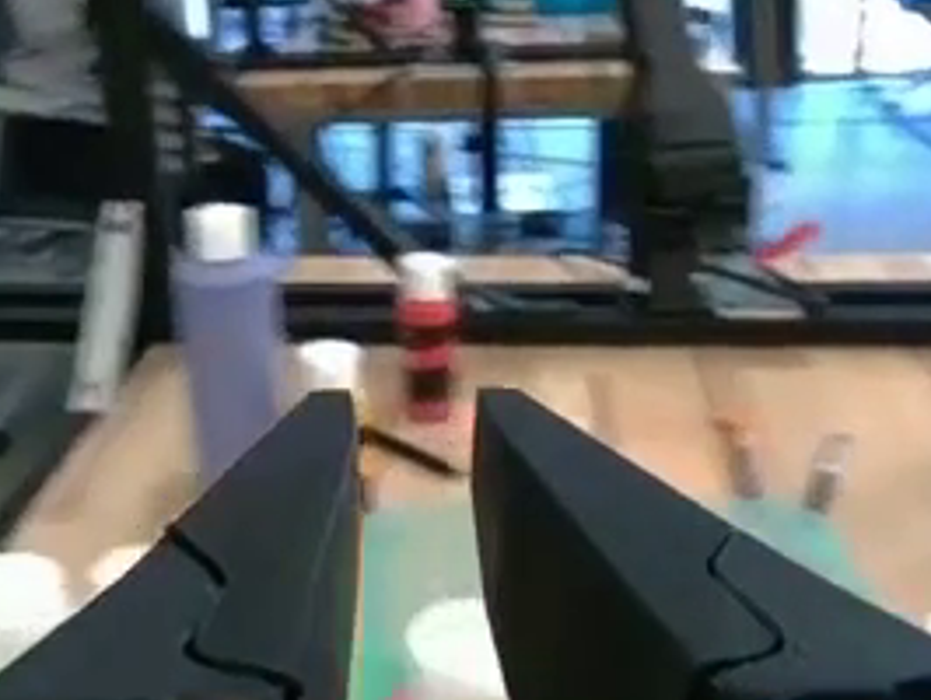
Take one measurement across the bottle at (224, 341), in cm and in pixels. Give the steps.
Physical size ~ 5.0 cm
Endpoints: (182, 344), (284, 339)
Size in the image = sqrt((284 - 182)**2 + (344 - 339)**2) = 102 px
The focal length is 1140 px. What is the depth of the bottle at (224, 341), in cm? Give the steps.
Distance from the camera = focal length * physical size / size in the image = 1140 * 5.0 / 102 = 55.9 cm
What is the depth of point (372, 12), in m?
2.092
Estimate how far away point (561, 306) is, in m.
0.788
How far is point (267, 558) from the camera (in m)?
0.071
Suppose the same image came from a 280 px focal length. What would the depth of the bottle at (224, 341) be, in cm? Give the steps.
Distance from the camera = focal length * physical size / size in the image = 280 * 5.0 / 102 = 13.7 cm
